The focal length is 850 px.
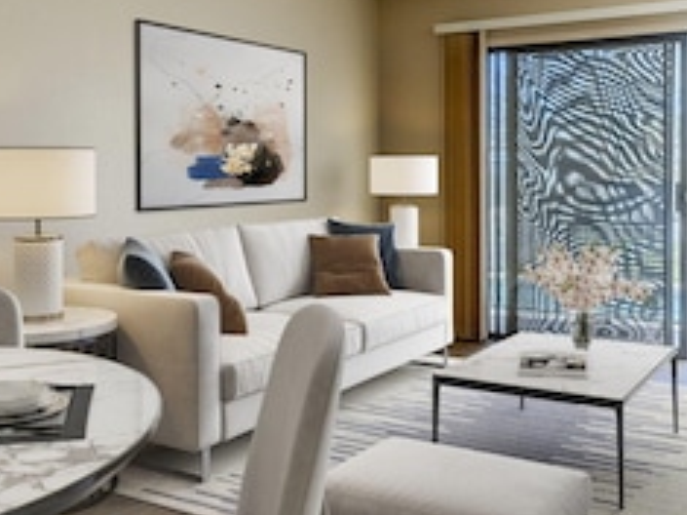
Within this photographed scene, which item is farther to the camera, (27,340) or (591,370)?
(591,370)

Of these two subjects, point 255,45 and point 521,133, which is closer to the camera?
point 255,45

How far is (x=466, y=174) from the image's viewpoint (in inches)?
235

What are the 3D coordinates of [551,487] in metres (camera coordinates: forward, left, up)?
(2.36, -0.55, -0.60)

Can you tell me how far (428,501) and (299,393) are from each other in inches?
36.8

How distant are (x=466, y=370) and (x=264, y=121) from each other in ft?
7.35

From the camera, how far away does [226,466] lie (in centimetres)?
346

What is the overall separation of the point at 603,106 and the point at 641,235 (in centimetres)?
88

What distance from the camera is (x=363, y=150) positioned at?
20.3 ft

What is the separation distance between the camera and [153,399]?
167 centimetres

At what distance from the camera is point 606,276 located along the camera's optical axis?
364 cm

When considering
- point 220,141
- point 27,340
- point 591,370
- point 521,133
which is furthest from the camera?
point 521,133

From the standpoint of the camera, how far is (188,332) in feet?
10.5

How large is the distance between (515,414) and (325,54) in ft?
9.11

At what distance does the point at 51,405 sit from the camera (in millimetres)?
1538

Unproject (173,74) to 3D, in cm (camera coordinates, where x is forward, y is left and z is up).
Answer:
(442, 91, 99)

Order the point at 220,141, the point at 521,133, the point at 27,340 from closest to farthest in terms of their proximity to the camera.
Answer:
the point at 27,340 < the point at 220,141 < the point at 521,133

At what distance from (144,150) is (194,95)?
48 centimetres

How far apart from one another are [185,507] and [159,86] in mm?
2216

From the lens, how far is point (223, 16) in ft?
15.6

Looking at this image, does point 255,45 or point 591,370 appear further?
point 255,45

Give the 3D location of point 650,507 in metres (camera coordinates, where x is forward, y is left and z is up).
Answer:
(3.10, -1.07, -0.85)

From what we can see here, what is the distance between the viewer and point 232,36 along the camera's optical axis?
4.80 meters
